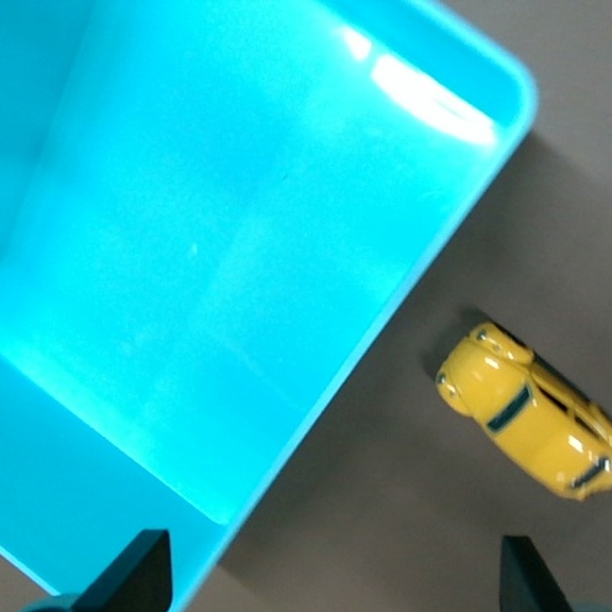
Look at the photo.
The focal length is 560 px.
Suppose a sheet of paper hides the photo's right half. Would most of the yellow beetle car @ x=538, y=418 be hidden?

Yes

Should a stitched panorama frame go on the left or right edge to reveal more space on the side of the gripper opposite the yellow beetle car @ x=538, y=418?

Left

